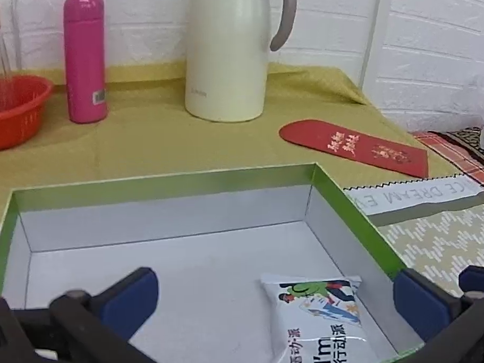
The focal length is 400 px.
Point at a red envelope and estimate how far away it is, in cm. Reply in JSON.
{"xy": [337, 141], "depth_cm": 59.3}
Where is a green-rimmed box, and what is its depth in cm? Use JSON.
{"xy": [210, 231], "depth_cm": 36.8}
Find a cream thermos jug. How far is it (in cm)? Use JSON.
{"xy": [228, 44], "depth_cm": 55.7}
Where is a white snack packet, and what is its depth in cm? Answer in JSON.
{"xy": [316, 330], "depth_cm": 25.5}
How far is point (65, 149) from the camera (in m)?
0.475
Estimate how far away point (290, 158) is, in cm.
53.4
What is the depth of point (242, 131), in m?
0.591
